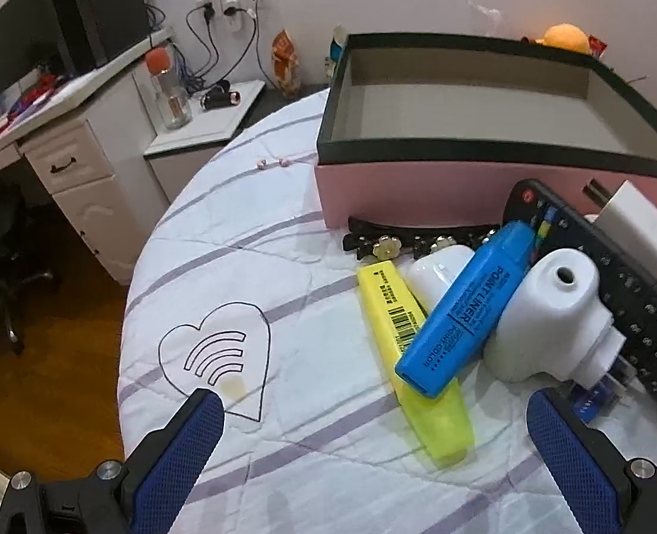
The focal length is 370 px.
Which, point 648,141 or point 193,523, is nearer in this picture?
point 193,523

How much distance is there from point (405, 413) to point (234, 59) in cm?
127.2

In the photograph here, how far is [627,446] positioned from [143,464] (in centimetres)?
18.9

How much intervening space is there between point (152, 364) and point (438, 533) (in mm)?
163

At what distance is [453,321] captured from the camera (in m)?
0.140

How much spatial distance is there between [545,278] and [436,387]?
61mm

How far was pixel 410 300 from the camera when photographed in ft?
0.563

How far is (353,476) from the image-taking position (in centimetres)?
13.2

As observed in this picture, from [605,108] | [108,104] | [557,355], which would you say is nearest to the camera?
[557,355]

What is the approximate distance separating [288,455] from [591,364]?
133 millimetres

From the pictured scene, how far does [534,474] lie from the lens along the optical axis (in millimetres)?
117

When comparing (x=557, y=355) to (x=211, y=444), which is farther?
(x=557, y=355)

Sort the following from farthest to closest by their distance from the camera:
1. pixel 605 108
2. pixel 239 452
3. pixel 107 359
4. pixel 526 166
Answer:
pixel 107 359 > pixel 605 108 > pixel 526 166 > pixel 239 452

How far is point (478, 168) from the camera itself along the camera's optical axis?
0.182 meters

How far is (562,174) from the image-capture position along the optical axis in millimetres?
174

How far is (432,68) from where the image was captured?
0.341m

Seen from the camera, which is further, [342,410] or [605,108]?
[605,108]

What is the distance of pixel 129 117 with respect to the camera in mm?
876

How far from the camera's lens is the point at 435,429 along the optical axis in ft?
0.427

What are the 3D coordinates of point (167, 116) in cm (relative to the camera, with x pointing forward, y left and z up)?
(97.5, 49.8, 45.8)

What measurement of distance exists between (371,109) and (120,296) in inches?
49.09

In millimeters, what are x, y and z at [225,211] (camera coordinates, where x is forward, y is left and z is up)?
(249, 73, 39)

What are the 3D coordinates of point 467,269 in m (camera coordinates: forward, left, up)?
(0.156, -0.062, -0.001)
